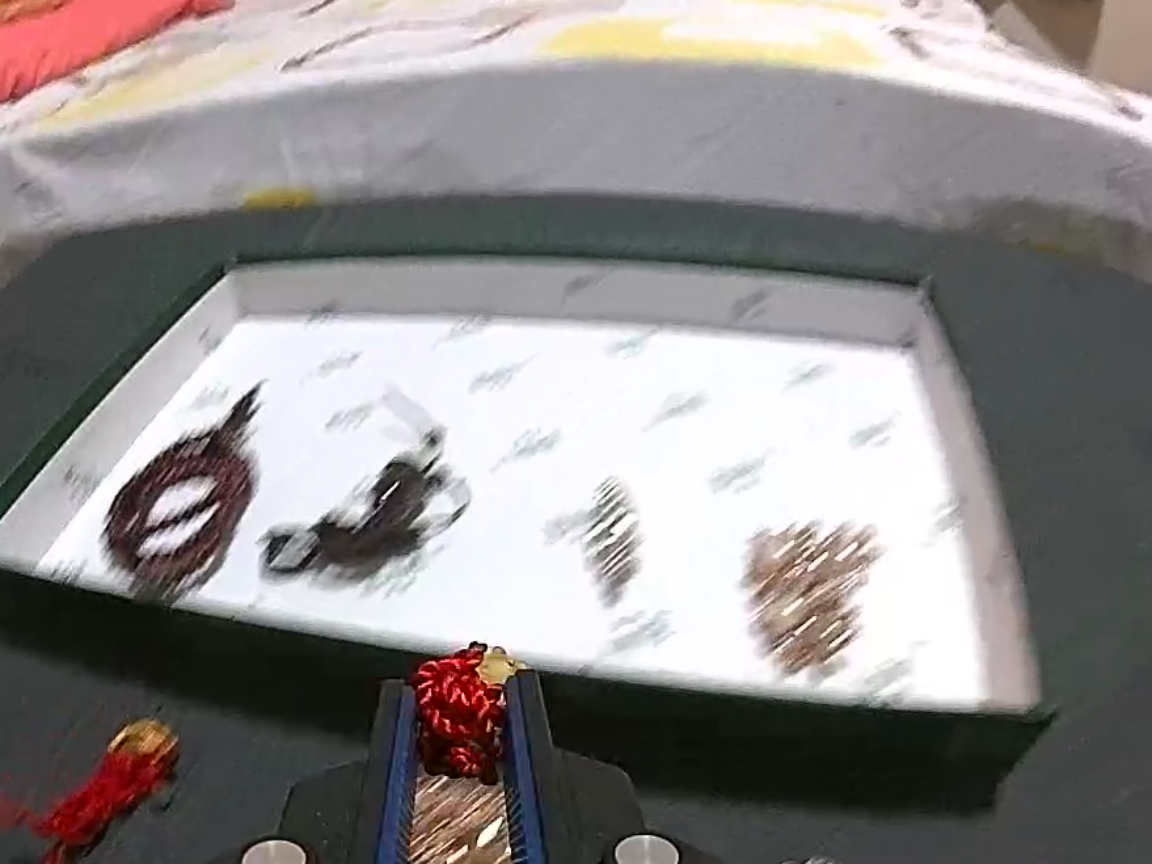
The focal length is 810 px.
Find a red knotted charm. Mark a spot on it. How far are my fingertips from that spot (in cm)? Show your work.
Where the fingertips would meet: at (467, 728), depth ≈ 12.9 cm
Red knotted charm: at (456, 707), depth ≈ 11.9 cm
Forward = object depth - fingertip depth = 11.9 - 12.9 = -1.0 cm
Right of the fingertips ≈ -0.2 cm
Down from the fingertips ≈ -0.6 cm
Straight-line distance = sqrt(forward^2 + right^2 + down^2) = sqrt((-1.0)^2 + (-0.2)^2 + (-0.6)^2) = 1.2 cm
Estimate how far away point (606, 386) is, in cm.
30.9
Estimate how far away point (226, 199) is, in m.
0.613
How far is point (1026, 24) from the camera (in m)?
1.251
